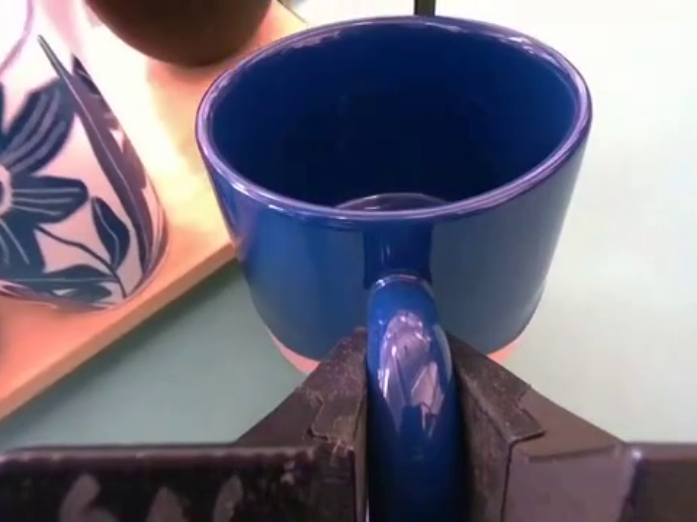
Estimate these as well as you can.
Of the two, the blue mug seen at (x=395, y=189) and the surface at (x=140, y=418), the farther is the surface at (x=140, y=418).
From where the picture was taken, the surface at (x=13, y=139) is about 12.4 centimeters away.
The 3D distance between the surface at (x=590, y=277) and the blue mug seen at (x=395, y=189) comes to 12.3 centimeters.
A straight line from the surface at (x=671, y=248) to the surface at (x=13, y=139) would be 28.1 centimeters long.
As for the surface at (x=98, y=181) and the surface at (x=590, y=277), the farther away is the surface at (x=590, y=277).
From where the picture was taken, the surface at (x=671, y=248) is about 23.9 centimeters away.
